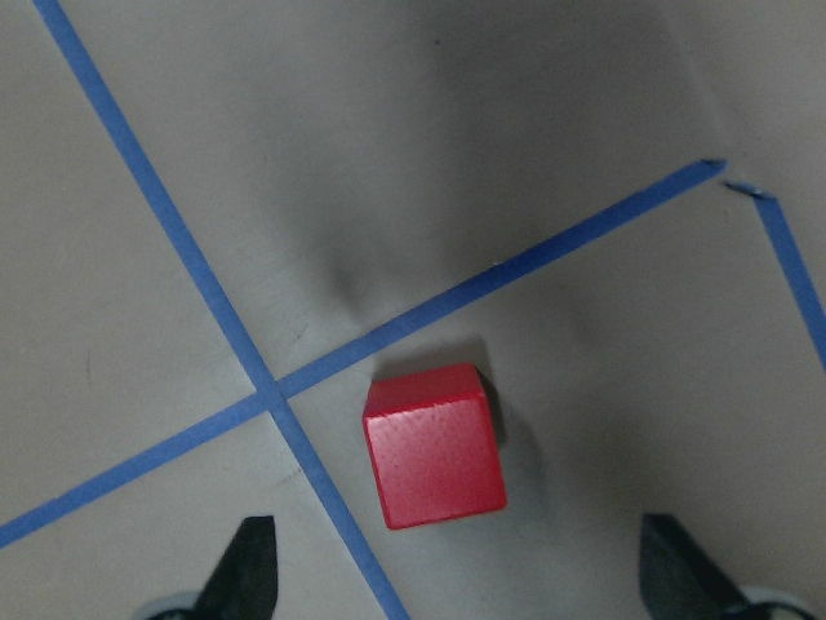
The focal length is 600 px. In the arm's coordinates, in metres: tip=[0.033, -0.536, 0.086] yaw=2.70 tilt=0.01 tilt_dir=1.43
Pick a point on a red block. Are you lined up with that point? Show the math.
Red block: pixel (429, 426)
Where the gripper would land: (450, 442)
Error right in the picture ≈ -0.007 m
Error up in the picture ≈ 0.006 m
Picture right, in the arm's axes = (cos(yaw), sin(yaw)) = (cos(2.70), sin(2.70)) = (-0.904, 0.427)
Picture up, in the arm's axes = (-sin(yaw), cos(yaw)) = (-0.427, -0.904)
Move = error right × picture right + error up × picture up = -0.007 × (-0.904, 0.427) + 0.006 × (-0.427, -0.904) = (0.004, -0.008) m
New position = tip + move = (0.033, -0.536) + (0.004, -0.008) = (0.037, -0.544) m
Length of the move = √(0.004² + (-0.008)²) = 0.009 m
Lined up (within 0.02 m)? 0.009 < 0.02, so yes
